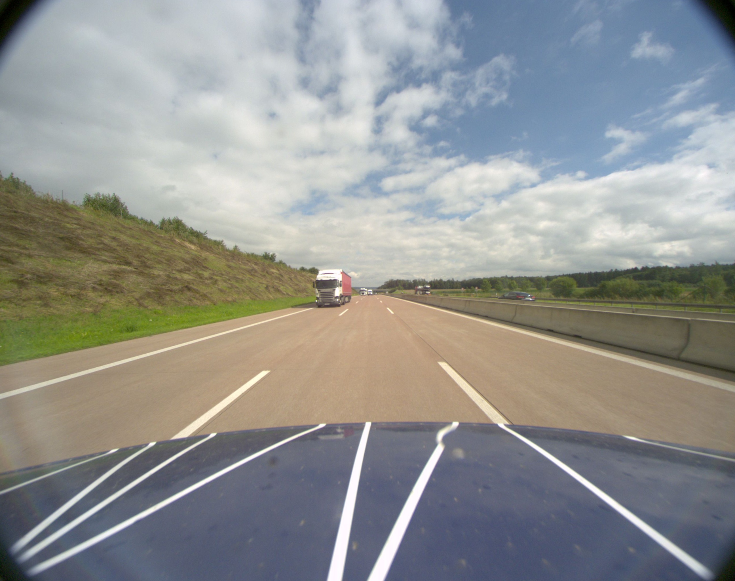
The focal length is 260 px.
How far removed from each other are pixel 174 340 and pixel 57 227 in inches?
724

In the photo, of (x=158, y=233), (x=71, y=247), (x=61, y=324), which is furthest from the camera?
(x=158, y=233)

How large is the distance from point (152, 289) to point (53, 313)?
7034mm

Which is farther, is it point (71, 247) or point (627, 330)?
point (71, 247)

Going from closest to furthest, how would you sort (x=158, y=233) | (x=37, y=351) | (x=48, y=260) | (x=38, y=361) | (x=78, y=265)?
(x=38, y=361) < (x=37, y=351) < (x=48, y=260) < (x=78, y=265) < (x=158, y=233)

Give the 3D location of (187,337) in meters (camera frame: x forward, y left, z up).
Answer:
(10.51, 7.41, -1.79)

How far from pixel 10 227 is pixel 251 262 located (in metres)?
35.7

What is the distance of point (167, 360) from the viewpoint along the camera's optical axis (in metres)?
6.83

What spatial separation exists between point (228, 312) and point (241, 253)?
37.3m

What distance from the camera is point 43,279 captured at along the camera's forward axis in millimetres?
12967

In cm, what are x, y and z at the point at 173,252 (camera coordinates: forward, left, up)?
(2863, 2166, 447)

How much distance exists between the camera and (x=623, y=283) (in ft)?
227

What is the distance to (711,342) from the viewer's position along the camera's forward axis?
4650 mm

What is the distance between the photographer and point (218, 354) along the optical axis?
24.2 ft

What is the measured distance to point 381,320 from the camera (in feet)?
45.8

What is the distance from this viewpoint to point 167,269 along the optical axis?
920 inches

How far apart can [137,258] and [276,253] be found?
59.5 metres

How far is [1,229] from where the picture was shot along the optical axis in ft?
47.7

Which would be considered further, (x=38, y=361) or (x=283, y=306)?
(x=283, y=306)

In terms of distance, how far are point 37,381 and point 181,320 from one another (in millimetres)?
11950

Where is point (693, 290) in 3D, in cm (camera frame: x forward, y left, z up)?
(5657, -7108, 74)

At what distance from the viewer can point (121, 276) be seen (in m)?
17.6

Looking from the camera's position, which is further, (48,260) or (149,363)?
(48,260)
